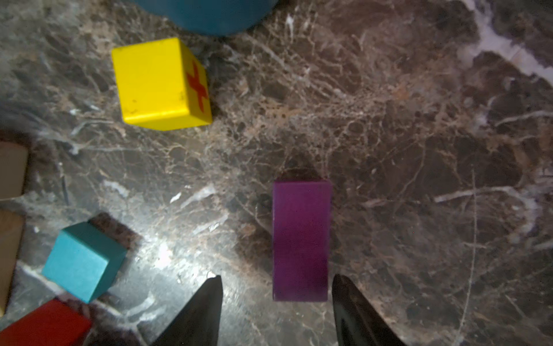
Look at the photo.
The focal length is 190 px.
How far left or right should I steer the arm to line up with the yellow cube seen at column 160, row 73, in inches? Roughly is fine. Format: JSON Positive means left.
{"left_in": 2}

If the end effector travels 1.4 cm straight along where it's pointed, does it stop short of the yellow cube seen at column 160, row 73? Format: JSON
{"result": true}

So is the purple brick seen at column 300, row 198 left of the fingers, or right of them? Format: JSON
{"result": "right"}

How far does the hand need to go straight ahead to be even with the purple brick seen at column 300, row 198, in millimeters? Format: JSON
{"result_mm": 20}

